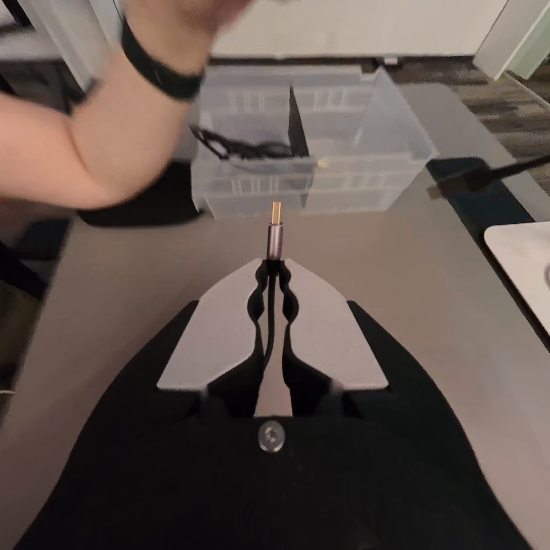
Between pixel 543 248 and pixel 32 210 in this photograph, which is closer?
pixel 543 248

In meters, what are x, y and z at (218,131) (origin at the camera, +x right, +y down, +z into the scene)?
(-0.101, -0.254, 0.410)

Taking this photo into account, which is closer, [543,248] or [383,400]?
[383,400]

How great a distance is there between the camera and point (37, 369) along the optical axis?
0.787 feet

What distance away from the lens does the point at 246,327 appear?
0.272 feet

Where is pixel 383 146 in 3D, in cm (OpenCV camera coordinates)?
(17.0, -20.1, 36.1)

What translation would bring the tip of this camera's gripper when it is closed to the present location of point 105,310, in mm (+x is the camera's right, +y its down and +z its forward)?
(-199, 48, 127)

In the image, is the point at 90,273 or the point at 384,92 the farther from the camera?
the point at 384,92

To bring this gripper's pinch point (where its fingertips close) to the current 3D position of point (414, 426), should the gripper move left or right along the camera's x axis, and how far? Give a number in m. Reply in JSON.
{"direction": "right", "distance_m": 0.035}

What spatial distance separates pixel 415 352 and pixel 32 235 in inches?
26.68

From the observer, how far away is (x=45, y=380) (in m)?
0.235

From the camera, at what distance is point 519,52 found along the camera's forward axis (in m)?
2.258

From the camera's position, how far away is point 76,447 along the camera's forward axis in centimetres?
5.2

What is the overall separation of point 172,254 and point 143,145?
0.128m

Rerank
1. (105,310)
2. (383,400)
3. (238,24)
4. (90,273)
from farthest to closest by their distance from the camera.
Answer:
1. (238,24)
2. (90,273)
3. (105,310)
4. (383,400)

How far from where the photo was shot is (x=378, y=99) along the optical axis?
367mm

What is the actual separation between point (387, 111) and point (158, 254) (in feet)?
1.293

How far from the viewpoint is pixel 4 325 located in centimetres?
29.8

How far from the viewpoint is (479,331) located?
27.4cm

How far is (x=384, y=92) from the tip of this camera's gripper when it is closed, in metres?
0.382

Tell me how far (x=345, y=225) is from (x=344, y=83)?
0.771 feet

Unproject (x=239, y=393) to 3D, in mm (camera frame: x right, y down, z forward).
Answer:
(-11, 37, 73)

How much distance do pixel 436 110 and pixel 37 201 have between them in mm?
736

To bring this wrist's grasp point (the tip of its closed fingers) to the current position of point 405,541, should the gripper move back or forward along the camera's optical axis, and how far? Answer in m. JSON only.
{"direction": "back", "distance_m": 0.108}

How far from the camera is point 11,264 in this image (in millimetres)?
432

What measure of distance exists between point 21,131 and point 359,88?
1.482ft

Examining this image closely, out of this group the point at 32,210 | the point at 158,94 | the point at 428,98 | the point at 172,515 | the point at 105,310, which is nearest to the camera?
the point at 172,515
